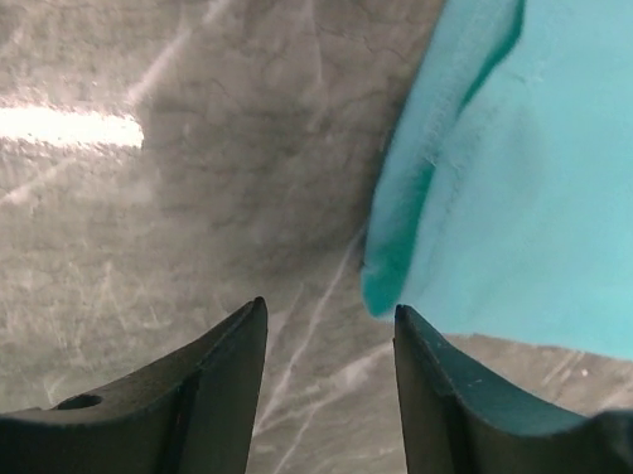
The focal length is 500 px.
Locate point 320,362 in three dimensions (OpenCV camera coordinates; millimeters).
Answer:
(2, 50, 194)

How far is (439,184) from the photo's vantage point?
0.16 m

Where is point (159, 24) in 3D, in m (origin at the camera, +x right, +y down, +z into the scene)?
(-0.038, -0.052, 0.124)

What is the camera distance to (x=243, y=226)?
157 millimetres

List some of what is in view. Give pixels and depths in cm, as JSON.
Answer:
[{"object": "mint-teal t-shirt", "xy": [578, 177], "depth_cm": 16.9}]

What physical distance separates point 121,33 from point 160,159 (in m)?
0.03

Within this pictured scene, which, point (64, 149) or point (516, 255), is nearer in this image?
point (64, 149)

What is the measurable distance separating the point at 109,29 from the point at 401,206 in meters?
0.10

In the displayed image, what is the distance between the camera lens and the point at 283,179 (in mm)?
151

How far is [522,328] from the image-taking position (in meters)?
0.21

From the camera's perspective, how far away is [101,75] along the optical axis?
0.420ft

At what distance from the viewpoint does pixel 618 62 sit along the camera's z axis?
148mm

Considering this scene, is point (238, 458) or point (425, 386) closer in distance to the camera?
point (425, 386)

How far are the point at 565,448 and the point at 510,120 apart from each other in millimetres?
133

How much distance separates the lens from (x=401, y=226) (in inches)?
6.42

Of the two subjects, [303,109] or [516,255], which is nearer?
[303,109]

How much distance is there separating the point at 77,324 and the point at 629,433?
0.17 m

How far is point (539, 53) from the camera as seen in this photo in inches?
5.62
